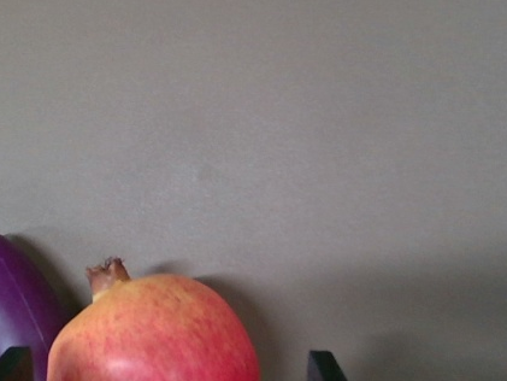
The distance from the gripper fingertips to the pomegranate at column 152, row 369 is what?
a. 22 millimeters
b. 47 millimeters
a. 22 millimeters
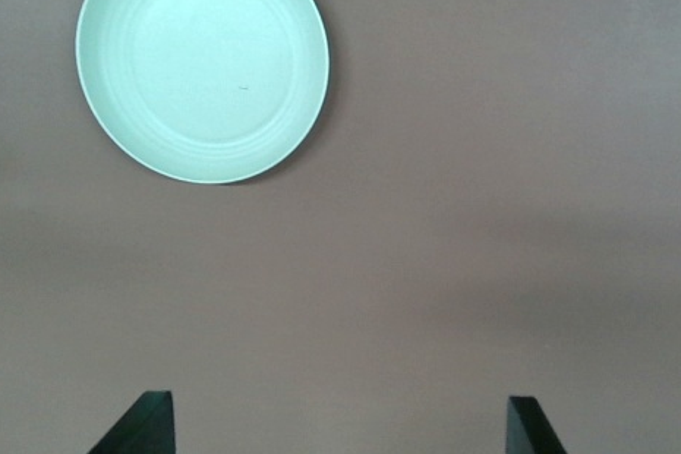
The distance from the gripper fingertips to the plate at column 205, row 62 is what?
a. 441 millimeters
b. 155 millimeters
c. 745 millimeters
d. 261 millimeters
a. 441 millimeters
